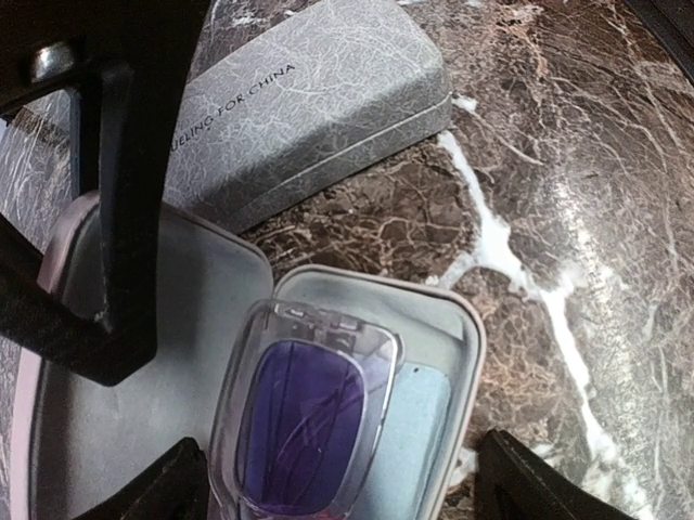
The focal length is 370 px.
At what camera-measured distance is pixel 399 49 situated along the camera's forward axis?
103 mm

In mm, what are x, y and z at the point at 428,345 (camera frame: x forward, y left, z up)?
(109, -28, -25)

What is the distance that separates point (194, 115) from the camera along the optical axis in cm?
13.1

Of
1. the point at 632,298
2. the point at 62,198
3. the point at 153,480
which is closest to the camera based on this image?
the point at 153,480

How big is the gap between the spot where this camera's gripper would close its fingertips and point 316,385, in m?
0.02

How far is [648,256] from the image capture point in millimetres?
90

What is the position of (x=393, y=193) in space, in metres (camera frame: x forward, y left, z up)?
(0.129, -0.020, 0.024)

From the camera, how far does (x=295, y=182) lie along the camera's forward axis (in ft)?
0.42

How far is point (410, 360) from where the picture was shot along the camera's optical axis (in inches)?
4.29

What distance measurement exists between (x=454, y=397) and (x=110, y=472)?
0.10 meters

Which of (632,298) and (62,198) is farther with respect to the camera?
(62,198)

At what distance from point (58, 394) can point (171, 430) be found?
0.04 metres

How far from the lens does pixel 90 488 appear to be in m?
0.07

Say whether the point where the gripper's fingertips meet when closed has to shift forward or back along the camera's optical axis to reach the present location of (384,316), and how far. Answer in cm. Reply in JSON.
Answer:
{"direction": "forward", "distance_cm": 2.3}

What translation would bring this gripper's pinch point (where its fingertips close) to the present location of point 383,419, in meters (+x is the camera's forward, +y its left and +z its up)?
(0.010, -0.011, 0.007)

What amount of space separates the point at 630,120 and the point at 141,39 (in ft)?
0.49

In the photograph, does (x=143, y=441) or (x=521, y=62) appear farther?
(x=521, y=62)

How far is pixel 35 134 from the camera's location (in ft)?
1.05

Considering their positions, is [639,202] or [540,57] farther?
[540,57]

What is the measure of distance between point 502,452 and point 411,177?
0.09m

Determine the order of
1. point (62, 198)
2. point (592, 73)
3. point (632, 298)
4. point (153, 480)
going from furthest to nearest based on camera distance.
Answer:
point (62, 198)
point (592, 73)
point (632, 298)
point (153, 480)

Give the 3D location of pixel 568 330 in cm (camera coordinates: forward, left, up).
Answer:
(9.6, -6.9, -2.1)

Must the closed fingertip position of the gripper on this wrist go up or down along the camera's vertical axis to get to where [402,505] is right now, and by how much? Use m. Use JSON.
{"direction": "down", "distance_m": 0.020}

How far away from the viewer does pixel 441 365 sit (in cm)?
10.6

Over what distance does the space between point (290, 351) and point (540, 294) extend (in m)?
0.08

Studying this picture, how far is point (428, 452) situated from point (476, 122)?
0.11 meters

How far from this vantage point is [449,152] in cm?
12.5
